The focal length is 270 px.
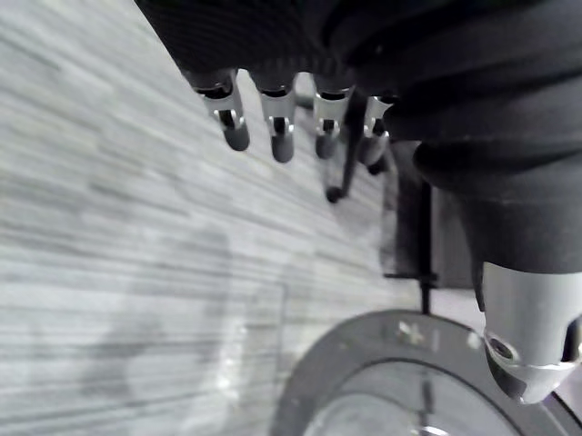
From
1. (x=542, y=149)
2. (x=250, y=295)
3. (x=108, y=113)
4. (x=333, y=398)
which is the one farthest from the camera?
(x=250, y=295)

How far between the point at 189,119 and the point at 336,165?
0.558m

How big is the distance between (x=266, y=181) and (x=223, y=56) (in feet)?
2.270

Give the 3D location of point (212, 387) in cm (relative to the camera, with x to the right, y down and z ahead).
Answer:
(-18.2, 34.2, 58.1)

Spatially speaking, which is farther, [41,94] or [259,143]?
[259,143]

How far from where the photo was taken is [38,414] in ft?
1.280

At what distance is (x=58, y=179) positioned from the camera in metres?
0.444

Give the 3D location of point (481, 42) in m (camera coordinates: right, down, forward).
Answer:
(0.027, -0.028, 0.041)

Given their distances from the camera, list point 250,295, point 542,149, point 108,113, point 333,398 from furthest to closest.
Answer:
point 250,295
point 108,113
point 333,398
point 542,149

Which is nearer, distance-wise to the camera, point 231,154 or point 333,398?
point 333,398

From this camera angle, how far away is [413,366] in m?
0.322

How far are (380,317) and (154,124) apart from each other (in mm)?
561

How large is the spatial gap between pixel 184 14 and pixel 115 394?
0.588 metres

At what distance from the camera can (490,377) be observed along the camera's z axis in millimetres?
289

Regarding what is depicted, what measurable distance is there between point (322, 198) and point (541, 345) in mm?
869

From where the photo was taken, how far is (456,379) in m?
0.300

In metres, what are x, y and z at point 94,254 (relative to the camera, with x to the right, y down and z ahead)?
(-0.346, 0.048, 0.464)

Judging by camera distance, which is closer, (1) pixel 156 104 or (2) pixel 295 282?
(1) pixel 156 104

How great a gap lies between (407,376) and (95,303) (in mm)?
488

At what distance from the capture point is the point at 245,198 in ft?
2.311

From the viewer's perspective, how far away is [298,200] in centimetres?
84.9

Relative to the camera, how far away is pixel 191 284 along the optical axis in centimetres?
57.6

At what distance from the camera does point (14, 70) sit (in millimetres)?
418
